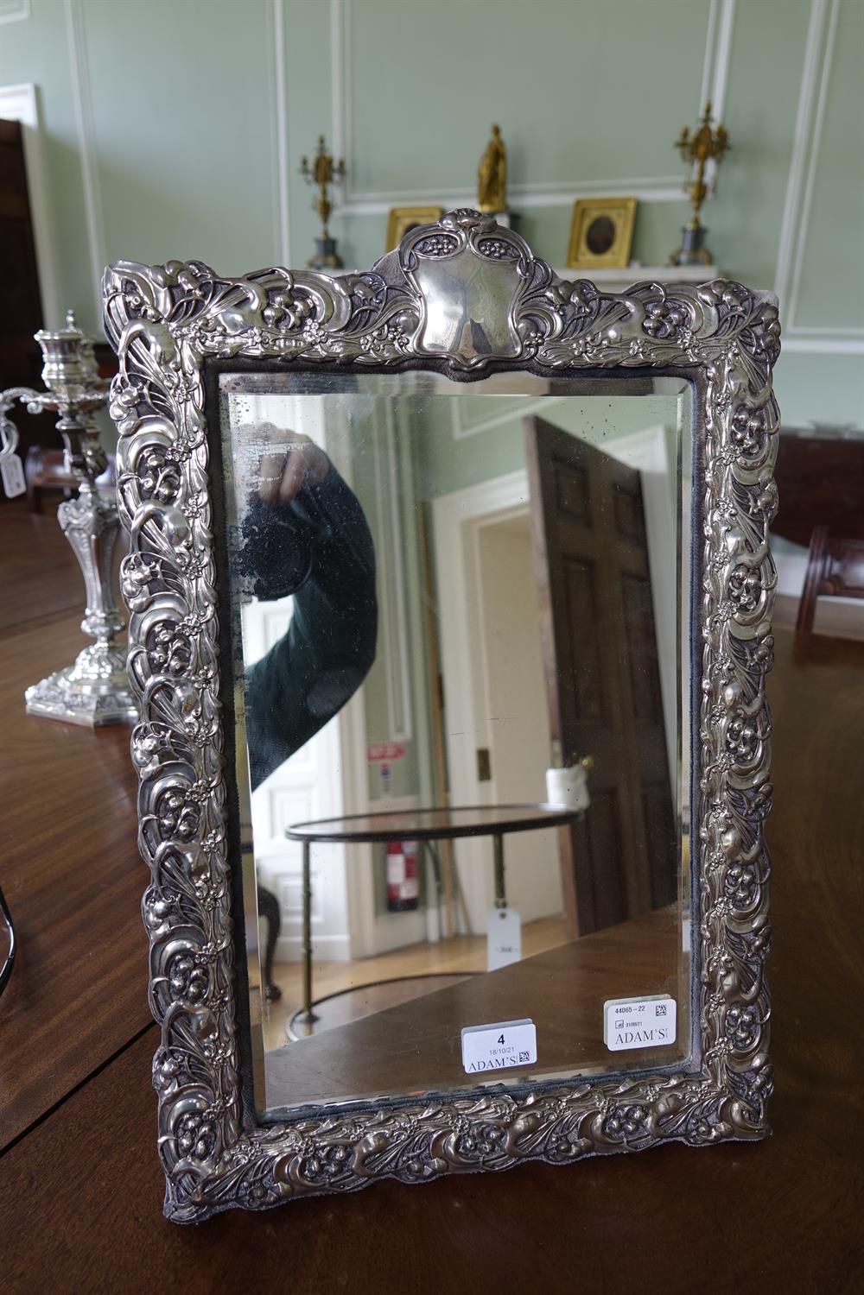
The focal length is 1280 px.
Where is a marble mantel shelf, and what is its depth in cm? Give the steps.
Pixel: (627, 274)
Edge pixels: (336, 274), (724, 274)
Apparent span = 724 − 336 = 388 px
Real span ≈ 128.5 cm
Distance from the camera = focal length × real span ÷ apparent span = 1280 × 128.5 ÷ 388 = 423.9 cm
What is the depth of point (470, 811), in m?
0.663
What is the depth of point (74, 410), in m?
1.232
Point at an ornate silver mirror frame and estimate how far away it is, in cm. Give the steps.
Pixel: (189, 685)
Edge pixels: (422, 1175), (454, 211)
Apparent span = √((454 − 422)² + (1175 − 211)²) = 965 px
Real span ≈ 46.4 cm
Distance from the camera = focal length × real span ÷ apparent span = 1280 × 46.4 ÷ 965 = 61.5 cm
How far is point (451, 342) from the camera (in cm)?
60.8
